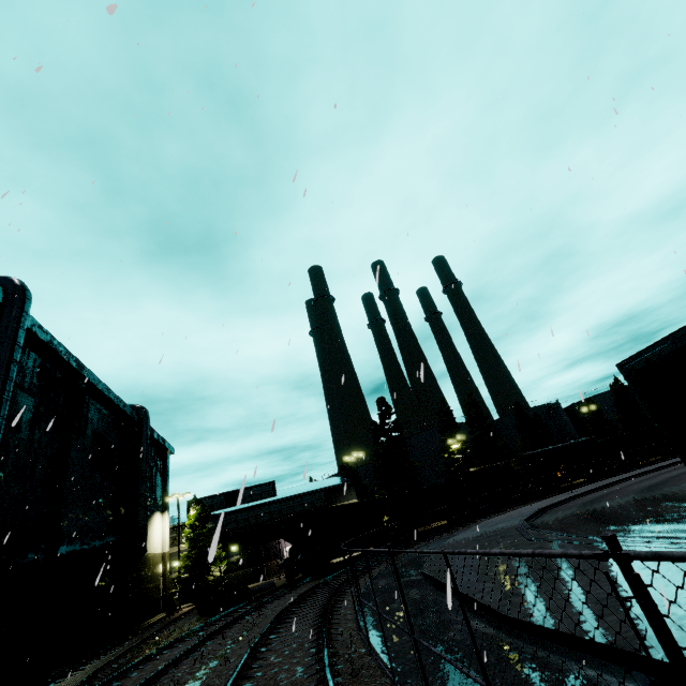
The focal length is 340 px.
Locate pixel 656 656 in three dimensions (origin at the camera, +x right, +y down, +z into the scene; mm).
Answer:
(4138, 4138, 4527)

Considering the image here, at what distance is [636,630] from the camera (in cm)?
159

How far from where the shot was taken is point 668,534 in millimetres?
11180

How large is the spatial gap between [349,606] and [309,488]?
34525 millimetres

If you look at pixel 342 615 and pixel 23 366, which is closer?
pixel 342 615

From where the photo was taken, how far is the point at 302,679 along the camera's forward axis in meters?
7.07

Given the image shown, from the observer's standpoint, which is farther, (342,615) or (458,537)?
(458,537)

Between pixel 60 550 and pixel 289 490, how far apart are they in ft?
109

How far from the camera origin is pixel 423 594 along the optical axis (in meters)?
11.9

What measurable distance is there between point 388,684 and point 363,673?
81 cm

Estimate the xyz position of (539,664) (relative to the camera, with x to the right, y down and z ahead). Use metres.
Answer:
(3.15, 5.14, 5.49)

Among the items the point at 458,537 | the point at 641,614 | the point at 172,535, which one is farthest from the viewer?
the point at 172,535

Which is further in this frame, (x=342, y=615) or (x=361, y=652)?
(x=342, y=615)

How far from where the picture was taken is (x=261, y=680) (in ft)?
25.2

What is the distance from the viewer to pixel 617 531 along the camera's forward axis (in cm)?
1366

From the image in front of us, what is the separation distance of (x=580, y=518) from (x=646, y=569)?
14404mm

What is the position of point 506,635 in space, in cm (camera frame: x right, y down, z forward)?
(359, 642, 754)

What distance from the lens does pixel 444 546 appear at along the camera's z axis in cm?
2191

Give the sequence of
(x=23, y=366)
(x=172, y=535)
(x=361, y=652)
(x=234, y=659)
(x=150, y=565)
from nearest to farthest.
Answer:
(x=361, y=652), (x=234, y=659), (x=23, y=366), (x=150, y=565), (x=172, y=535)

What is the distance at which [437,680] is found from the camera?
19.2ft

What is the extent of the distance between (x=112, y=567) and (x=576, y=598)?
29.1 meters

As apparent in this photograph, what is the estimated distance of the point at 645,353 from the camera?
5477mm

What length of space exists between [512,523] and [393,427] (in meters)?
29.6
